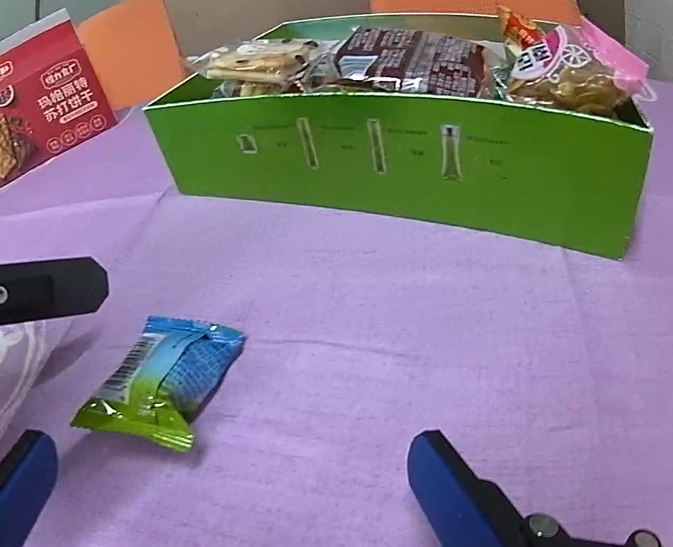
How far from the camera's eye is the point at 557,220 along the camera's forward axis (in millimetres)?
188

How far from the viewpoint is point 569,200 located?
0.18 metres

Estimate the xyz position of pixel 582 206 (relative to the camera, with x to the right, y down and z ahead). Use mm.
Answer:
(115, -32, 176)

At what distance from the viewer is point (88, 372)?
0.576 ft

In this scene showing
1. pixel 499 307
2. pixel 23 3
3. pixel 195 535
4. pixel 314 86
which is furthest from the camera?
pixel 23 3

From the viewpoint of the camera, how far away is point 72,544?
11.4 cm

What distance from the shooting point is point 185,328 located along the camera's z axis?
0.555 feet

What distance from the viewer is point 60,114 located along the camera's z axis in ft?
1.32

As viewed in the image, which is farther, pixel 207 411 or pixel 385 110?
pixel 385 110

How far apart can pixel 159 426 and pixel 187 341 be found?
1.43 inches

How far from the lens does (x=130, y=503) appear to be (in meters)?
0.13

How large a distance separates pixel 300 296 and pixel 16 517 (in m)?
0.15

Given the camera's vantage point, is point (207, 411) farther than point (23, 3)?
No

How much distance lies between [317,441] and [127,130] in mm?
416

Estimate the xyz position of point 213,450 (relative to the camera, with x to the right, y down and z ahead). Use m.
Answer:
(-0.042, 0.063, 0.142)

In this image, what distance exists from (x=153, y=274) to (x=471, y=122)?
0.584 feet

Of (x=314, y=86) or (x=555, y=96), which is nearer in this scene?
(x=555, y=96)

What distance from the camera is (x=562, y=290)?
0.579ft

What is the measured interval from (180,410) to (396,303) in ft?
0.32

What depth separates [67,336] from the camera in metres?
0.20

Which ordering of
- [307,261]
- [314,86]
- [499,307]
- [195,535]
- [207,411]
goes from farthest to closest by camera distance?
[314,86], [307,261], [499,307], [207,411], [195,535]

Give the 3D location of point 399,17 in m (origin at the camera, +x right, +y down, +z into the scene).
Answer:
(0.066, -0.219, 0.329)

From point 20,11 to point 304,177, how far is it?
1.41 metres
